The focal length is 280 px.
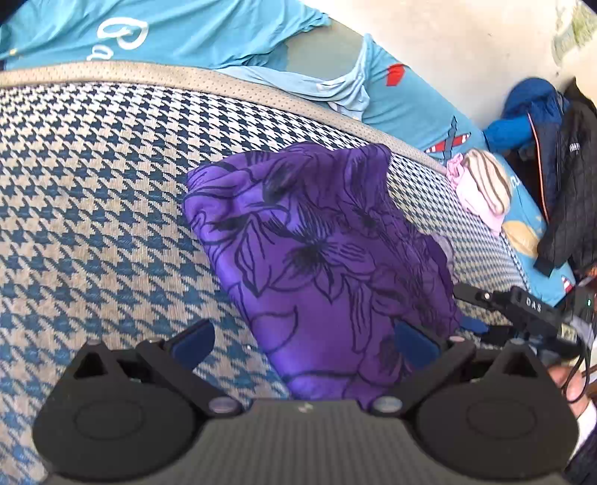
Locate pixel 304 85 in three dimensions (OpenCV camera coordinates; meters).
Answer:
(-0.002, -0.266, 0.380)

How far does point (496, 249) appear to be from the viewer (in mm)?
615

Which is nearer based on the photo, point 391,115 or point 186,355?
point 186,355

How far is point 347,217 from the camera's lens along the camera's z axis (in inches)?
10.32

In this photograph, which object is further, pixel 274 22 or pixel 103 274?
pixel 274 22

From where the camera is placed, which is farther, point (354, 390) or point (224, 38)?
point (224, 38)

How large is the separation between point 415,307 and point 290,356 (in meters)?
0.133

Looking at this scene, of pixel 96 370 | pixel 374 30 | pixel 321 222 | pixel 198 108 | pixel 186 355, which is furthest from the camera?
pixel 374 30

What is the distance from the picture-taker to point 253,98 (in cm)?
34.7

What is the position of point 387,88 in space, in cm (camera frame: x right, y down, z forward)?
(16.2, -32.8, 46.2)

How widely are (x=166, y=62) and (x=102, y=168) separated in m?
0.203

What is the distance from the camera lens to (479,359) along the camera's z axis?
78 millimetres

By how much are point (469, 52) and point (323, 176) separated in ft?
2.214

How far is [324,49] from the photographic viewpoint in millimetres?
360

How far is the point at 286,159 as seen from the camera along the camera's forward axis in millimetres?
211

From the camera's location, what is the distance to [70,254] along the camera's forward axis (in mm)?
146

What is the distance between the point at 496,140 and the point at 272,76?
2.407 feet

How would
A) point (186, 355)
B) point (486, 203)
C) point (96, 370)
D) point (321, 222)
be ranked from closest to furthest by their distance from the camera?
1. point (96, 370)
2. point (186, 355)
3. point (321, 222)
4. point (486, 203)

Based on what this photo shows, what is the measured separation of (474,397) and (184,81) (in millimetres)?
408

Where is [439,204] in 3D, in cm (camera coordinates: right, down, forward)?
(27.8, -10.4, 52.3)

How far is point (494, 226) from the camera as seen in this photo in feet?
2.100

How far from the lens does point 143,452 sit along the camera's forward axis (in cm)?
3.9

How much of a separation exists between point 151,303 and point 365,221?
21.1 centimetres
